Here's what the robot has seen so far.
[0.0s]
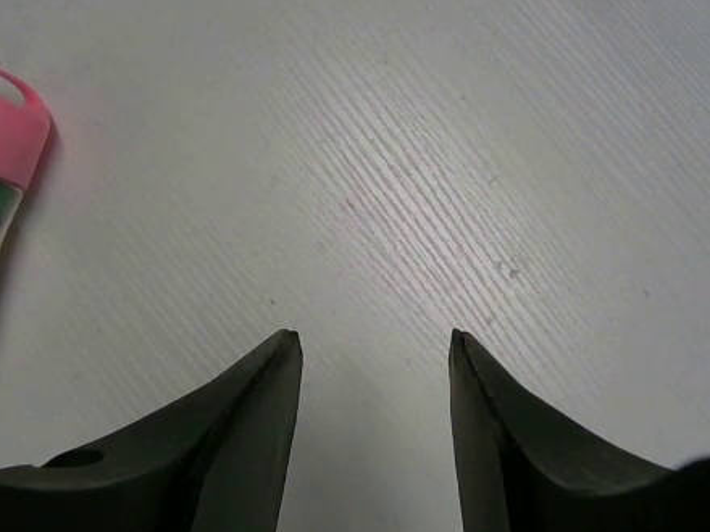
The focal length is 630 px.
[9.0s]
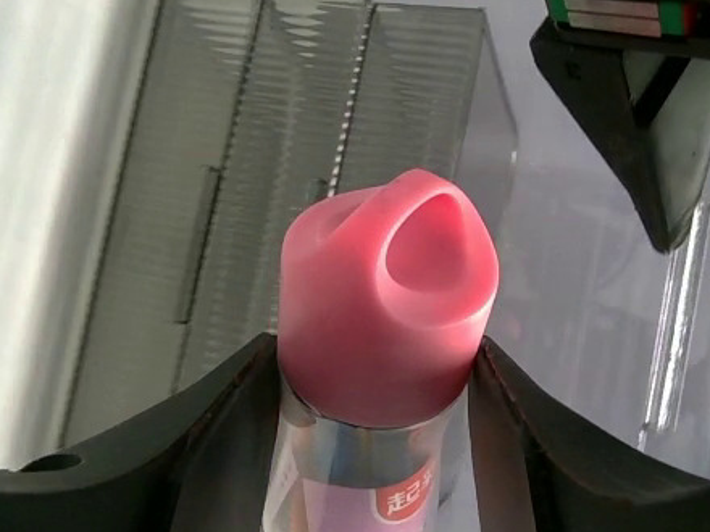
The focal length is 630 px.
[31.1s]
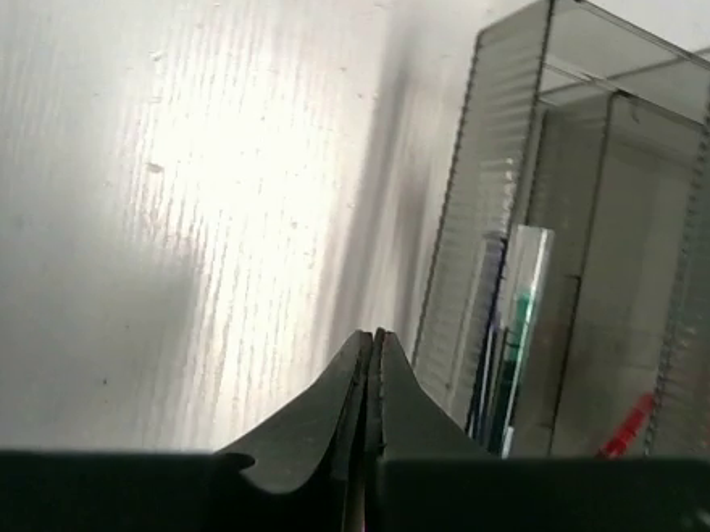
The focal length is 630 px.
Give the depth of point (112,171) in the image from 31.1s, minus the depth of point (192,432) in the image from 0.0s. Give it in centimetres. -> 17.3 cm
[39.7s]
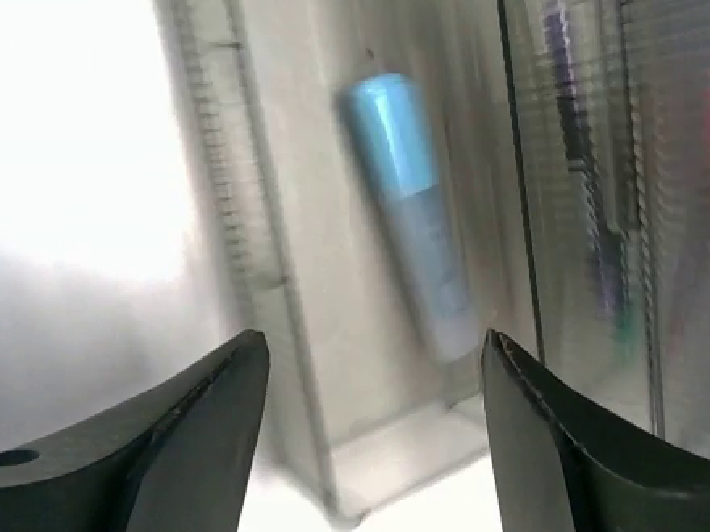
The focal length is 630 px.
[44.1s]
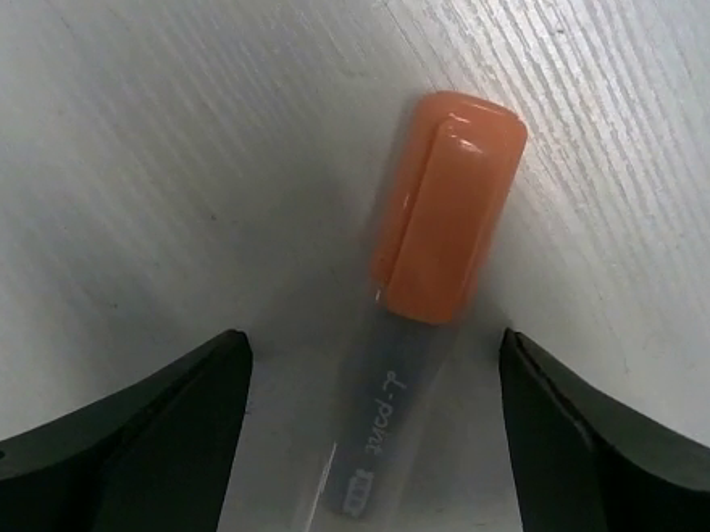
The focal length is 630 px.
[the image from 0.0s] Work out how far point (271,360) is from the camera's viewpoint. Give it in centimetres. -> roughly 12.3 cm
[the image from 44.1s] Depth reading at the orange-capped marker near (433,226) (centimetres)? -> roughly 12.8 cm
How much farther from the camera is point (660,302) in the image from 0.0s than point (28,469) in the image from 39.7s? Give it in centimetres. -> 19.0 cm
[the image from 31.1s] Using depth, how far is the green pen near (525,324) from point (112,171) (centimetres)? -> roughly 17.8 cm
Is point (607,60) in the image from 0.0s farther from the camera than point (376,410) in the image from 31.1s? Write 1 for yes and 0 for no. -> 1
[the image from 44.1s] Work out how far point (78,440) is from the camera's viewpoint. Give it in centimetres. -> roughly 8.5 cm
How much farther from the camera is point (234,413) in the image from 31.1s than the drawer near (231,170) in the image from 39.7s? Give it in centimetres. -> 5.0 cm
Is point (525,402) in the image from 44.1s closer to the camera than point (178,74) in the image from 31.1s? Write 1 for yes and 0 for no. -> 1
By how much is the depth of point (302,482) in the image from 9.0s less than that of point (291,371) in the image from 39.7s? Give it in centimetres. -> 11.4 cm
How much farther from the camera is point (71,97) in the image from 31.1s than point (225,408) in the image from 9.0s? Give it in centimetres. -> 15.4 cm
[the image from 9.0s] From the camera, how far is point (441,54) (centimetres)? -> roughly 29.0 cm
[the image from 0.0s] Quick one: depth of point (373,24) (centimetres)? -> roughly 28.0 cm
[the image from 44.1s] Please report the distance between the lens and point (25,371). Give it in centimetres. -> roughly 15.9 cm
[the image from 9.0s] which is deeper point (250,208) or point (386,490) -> point (250,208)
